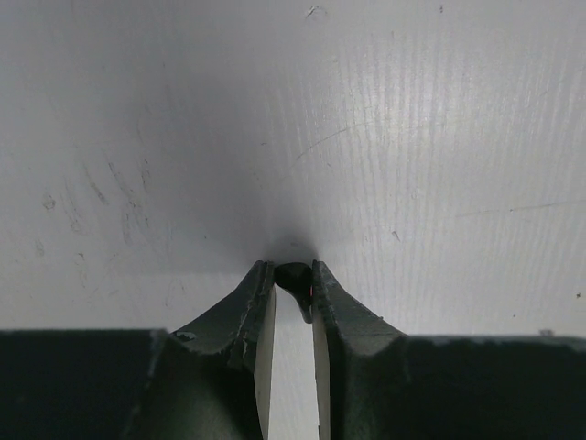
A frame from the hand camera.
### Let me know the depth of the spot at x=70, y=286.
around 0.151 metres

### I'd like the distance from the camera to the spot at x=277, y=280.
around 0.148 metres

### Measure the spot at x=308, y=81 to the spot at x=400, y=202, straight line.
around 0.057 metres

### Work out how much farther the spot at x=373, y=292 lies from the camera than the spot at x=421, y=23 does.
around 0.046 metres

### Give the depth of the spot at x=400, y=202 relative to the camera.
around 0.139 metres

